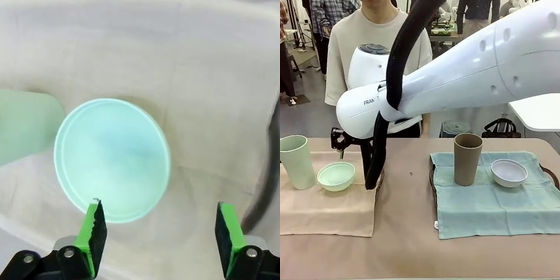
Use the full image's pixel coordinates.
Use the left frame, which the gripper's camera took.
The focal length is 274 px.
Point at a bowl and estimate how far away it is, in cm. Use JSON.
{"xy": [112, 160], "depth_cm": 28.1}
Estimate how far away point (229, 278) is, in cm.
8.7
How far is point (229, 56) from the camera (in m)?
0.237
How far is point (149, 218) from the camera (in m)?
0.287
